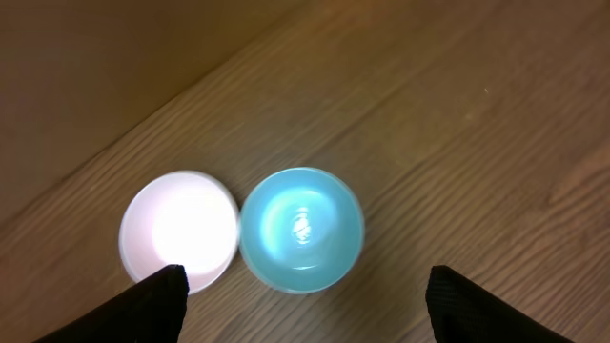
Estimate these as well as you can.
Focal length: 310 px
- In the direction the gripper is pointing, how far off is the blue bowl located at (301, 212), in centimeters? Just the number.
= 22.3
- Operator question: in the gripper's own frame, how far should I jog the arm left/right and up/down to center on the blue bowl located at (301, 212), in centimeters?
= 0.2 left and 11.6 down
